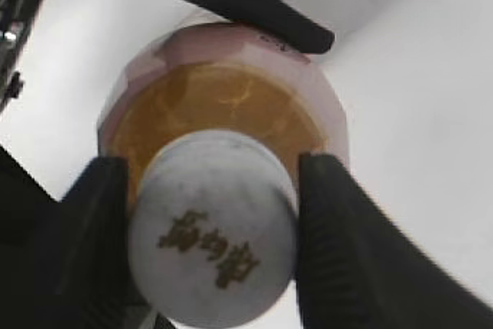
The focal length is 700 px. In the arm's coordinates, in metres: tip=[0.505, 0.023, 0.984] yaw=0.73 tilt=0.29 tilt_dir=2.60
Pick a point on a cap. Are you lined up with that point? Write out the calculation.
Cap: pixel (212, 229)
Where the gripper would land: (215, 209)
Gap right in the image ~ -0.001 m
Gap up in the image ~ -0.001 m
Image right, in the arm's axes = (cos(yaw), sin(yaw)) = (cos(0.73), sin(0.73)) = (0.745, 0.667)
Image up, in the arm's axes = (-sin(yaw), cos(yaw)) = (-0.667, 0.745)
Move = gap right * image right + gap up * image up = -0.001 * (0.745, 0.667) + (-0.001) * (-0.667, 0.745) = (0.000, -0.001) m
New position = tip + move = (0.505, 0.023) + (0.000, -0.001) = (0.505, 0.022) m
Distance to move = sqrt(0.000**2 + (-0.001)**2) = 0.001 m
Lined up (within 0.02 m)? 0.001 < 0.02, so yes
